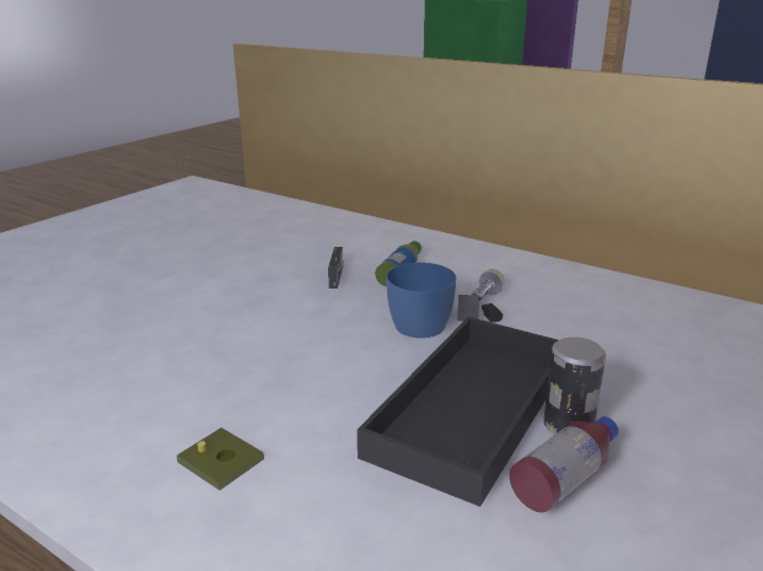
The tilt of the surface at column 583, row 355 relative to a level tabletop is 2 degrees.
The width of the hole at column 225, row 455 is 2.3 cm.
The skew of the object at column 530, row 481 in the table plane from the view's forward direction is 49 degrees.
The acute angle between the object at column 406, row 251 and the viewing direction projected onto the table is 24 degrees.
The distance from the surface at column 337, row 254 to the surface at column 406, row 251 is 13.7 cm.
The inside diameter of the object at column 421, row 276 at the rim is 11.2 cm.
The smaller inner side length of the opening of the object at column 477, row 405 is 15.2 cm.
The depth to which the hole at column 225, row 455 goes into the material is 0.8 cm.
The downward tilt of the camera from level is 26 degrees.
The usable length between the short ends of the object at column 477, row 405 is 32.2 cm.
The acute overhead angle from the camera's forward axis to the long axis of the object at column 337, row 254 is 3 degrees.
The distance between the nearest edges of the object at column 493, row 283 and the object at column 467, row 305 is 1.0 cm.
